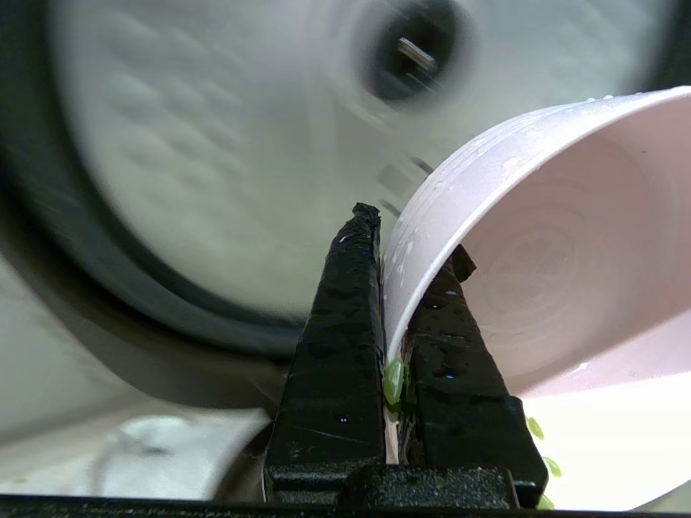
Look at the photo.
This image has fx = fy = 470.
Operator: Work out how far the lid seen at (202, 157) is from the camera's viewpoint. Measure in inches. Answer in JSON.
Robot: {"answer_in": 6.2}
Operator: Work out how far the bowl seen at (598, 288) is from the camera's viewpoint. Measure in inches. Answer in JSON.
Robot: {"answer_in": 6.6}
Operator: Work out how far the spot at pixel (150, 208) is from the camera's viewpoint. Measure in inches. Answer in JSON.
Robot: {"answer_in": 6.3}
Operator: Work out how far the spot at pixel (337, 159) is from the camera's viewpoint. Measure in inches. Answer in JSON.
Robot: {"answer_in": 7.0}
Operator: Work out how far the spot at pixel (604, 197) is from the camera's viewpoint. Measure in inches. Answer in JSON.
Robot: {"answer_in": 5.9}
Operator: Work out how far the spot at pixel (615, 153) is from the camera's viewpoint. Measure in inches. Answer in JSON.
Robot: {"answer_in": 5.5}
